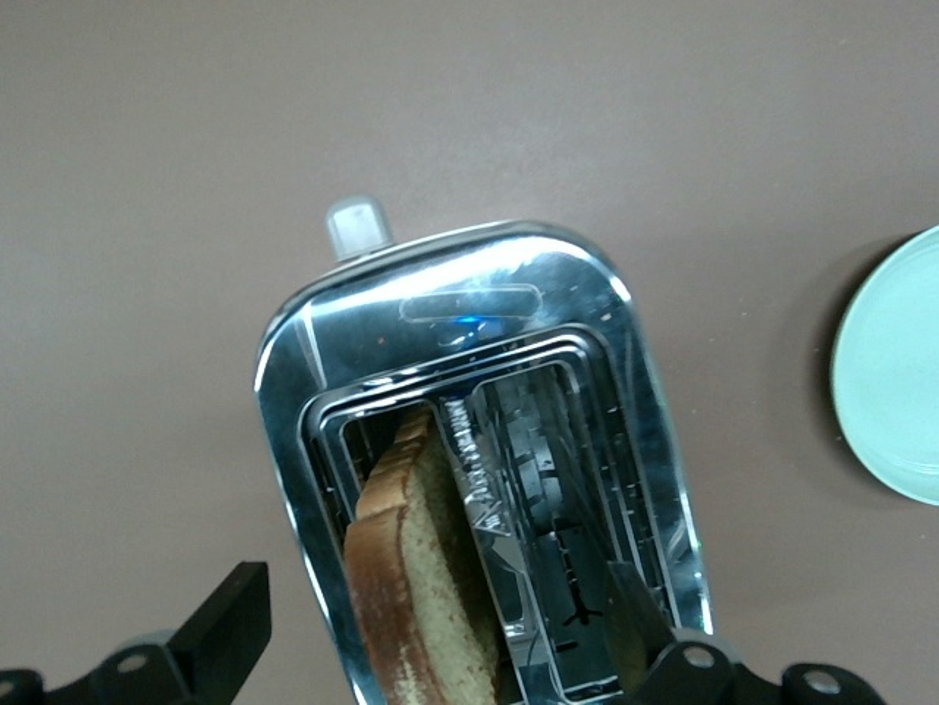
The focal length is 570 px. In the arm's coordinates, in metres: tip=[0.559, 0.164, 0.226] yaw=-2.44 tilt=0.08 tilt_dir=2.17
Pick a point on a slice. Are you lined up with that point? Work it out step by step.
Slice: pixel (426, 613)
Where the gripper would land: (453, 456)
Error right in the picture ≈ -0.006 m
Error up in the picture ≈ -0.026 m
Picture right, in the arm's axes = (cos(yaw), sin(yaw)) = (cos(-2.44), sin(-2.44)) = (-0.764, -0.645)
Picture up, in the arm's axes = (-sin(yaw), cos(yaw)) = (0.645, -0.764)
Move = error right × picture right + error up × picture up = -0.006 × (-0.764, -0.645) + (-0.026) × (0.645, -0.764) = (-0.012, 0.024) m
Goal = tip + move = (0.559, 0.164) + (-0.012, 0.024) = (0.547, 0.188) m
Distance to move = √((-0.012)² + 0.024²) = 0.027 m
Lined up (within 0.02 m)? 0.027 ≥ 0.02, so no
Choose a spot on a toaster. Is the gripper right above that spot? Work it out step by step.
Toaster: pixel (501, 326)
Where the gripper would land: (453, 456)
Error right in the picture ≈ 0.021 m
Error up in the picture ≈ 0.065 m
Picture right, in the arm's axes = (cos(yaw), sin(yaw)) = (cos(-2.44), sin(-2.44)) = (-0.764, -0.645)
Picture up, in the arm's axes = (-sin(yaw), cos(yaw)) = (0.645, -0.764)
Move = error right × picture right + error up × picture up = 0.021 × (-0.764, -0.645) + 0.065 × (0.645, -0.764) = (0.026, -0.063) m
Goal = tip + move = (0.559, 0.164) + (0.026, -0.063) = (0.585, 0.101) m
Distance to move = √(0.026² + (-0.063)²) = 0.068 m
Lined up (within 0.02 m)? 0.068 ≥ 0.02, so no
